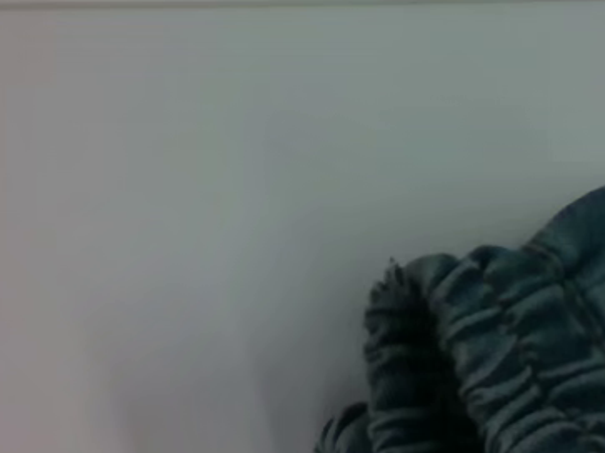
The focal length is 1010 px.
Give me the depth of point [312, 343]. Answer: ~10.1 inches
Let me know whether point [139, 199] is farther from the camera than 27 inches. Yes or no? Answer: no
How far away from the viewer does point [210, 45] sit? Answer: ~12.9 inches
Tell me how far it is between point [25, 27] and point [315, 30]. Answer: ~3.7 inches
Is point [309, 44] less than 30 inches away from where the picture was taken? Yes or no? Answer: yes
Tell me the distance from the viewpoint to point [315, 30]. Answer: ~13.5 inches
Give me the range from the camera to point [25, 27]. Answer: ~12.5 inches
